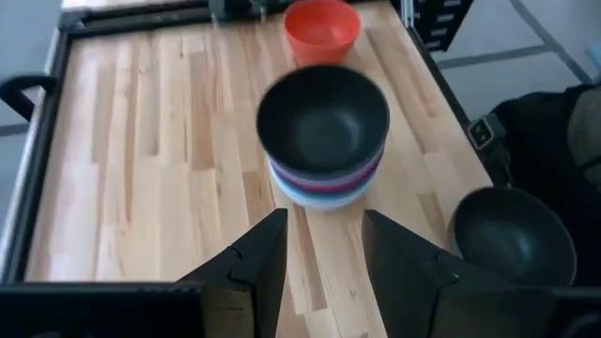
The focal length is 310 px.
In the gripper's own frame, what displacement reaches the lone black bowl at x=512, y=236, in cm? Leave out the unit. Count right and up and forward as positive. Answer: [29.1, -18.0, 28.1]
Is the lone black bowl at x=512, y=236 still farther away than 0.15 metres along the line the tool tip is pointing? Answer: Yes.
